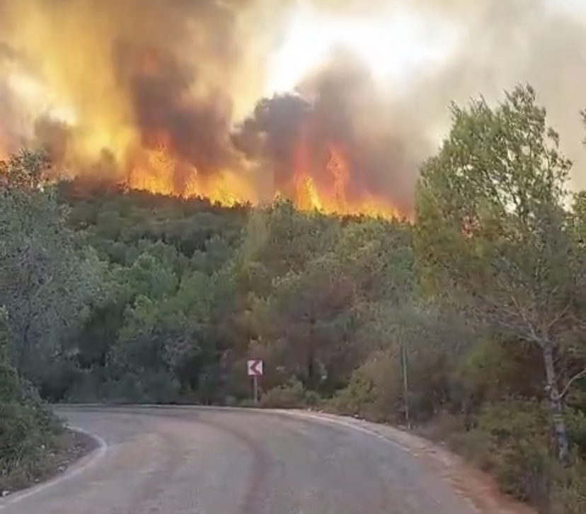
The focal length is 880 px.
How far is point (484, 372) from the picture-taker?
22969mm

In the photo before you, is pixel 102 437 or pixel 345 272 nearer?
pixel 102 437

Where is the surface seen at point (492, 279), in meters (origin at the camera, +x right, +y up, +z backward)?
(4.09, -0.46, -17.98)

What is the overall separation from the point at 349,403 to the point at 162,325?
1888 cm

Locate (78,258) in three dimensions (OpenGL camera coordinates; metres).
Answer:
(-9.01, -0.07, -36.72)

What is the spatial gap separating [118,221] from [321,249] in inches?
1224

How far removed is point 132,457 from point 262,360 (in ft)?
89.9

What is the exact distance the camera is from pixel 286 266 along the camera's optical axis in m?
52.2

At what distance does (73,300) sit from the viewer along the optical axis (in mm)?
36094

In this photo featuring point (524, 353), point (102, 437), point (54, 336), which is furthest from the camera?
point (54, 336)

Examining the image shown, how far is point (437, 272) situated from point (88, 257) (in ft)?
99.6

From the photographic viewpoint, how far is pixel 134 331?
2117 inches

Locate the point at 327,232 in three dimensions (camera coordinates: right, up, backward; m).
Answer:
(2.13, 1.52, -54.44)

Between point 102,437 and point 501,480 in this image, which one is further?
point 102,437

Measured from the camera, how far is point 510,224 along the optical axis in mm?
17766

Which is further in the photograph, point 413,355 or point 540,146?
point 413,355

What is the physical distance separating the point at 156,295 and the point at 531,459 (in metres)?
47.9

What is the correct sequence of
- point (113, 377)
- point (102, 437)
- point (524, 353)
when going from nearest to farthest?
1. point (524, 353)
2. point (102, 437)
3. point (113, 377)

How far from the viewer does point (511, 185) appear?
17766 mm

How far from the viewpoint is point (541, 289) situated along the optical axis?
17688 mm

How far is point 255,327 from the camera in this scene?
1953 inches

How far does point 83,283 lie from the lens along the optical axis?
3559 cm

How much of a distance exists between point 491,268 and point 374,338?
24290mm
